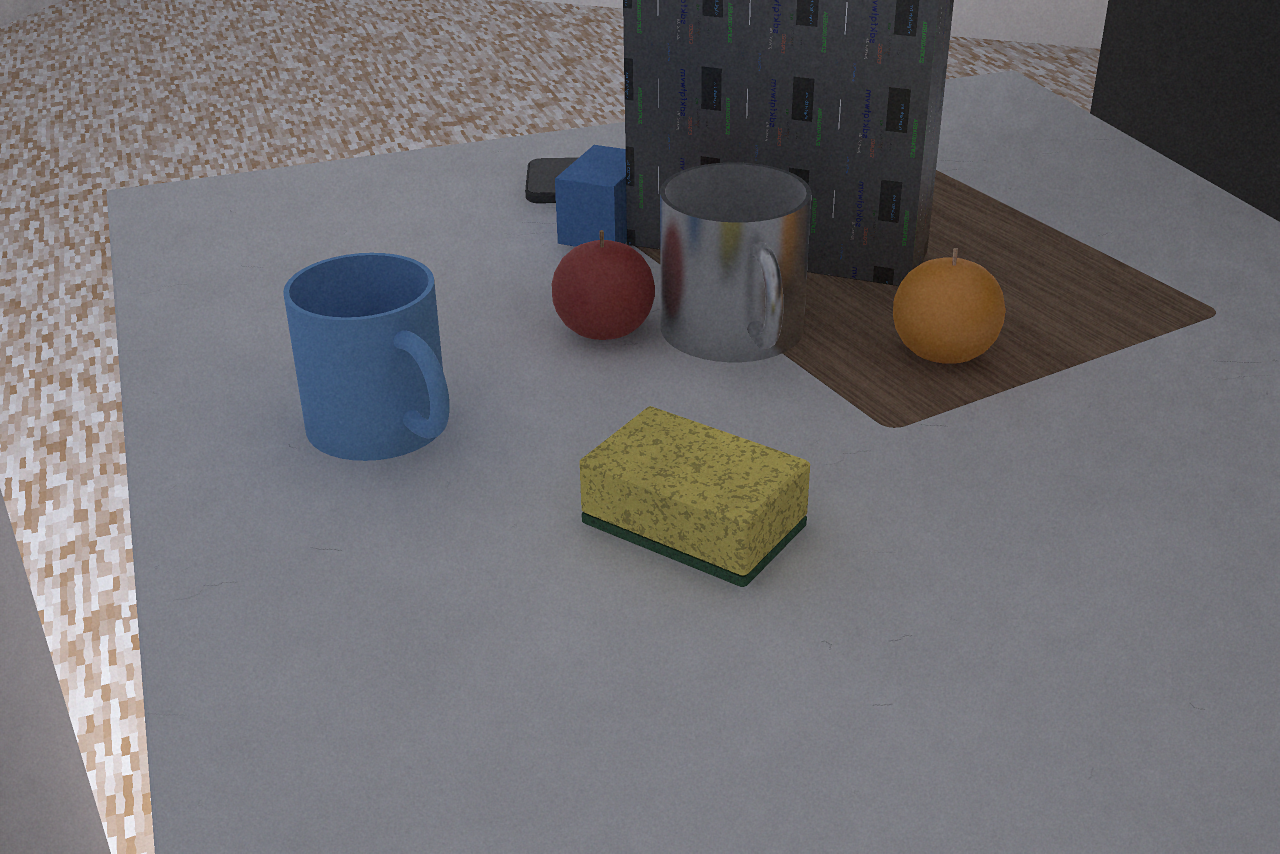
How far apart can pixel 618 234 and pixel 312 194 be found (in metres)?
0.25

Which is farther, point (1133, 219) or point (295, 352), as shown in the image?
point (1133, 219)

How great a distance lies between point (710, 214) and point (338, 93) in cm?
309.1

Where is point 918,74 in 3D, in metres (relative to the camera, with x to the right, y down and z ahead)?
(0.168, -0.212, 0.865)

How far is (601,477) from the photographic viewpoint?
2.295ft

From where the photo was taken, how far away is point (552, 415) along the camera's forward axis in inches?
31.96

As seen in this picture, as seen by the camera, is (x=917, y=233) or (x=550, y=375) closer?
(x=550, y=375)

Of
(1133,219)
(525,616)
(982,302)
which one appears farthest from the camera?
(1133,219)

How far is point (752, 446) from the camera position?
711 millimetres

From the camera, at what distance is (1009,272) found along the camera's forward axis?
957 mm

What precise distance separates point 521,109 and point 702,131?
110.98 inches

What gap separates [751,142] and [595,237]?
131 mm

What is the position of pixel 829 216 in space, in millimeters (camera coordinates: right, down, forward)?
(123, -137, 933)

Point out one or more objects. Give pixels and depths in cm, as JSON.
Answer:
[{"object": "sponge", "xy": [695, 494], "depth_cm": 67.7}, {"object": "mug", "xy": [734, 260], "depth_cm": 82.3}]

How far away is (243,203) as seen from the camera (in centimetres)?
106.8

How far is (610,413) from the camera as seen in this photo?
32.00 inches

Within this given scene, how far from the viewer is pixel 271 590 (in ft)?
2.24

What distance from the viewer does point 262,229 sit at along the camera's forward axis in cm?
102.9
